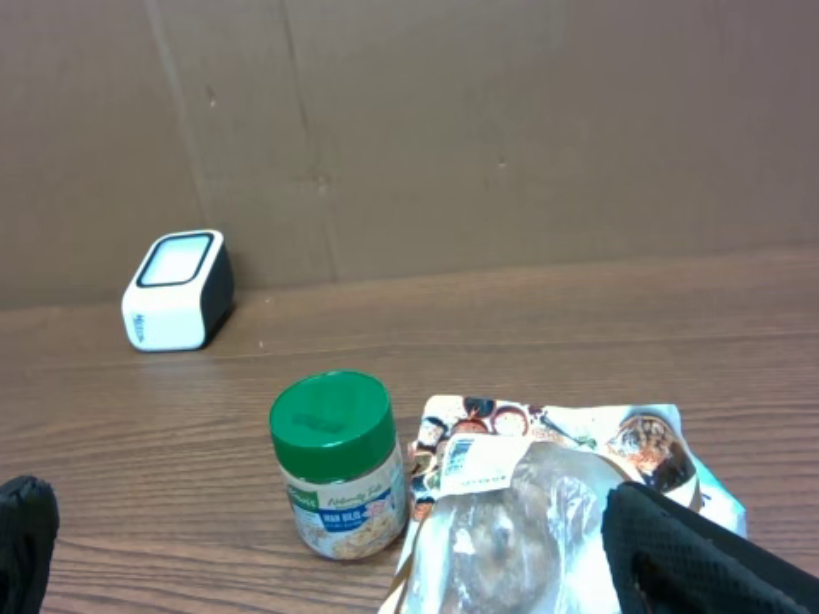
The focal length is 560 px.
**how wide the green cap is in centimeters? Digits only.**
6.0

**please estimate depth for the label at (348, 512)
[centimeters] Digits only.**
28.3

**Based on this photo, what's the distance between the green cap at (333, 425) and the label at (348, 512) in centimeters? Digits only.**
4.7

